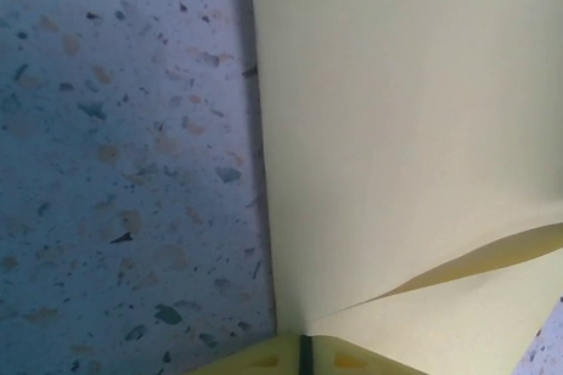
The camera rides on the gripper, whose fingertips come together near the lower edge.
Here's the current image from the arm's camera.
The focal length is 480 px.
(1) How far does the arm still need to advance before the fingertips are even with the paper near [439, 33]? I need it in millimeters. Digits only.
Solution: 30
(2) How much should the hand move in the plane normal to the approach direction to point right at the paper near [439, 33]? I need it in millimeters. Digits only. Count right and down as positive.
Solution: (26, -57)
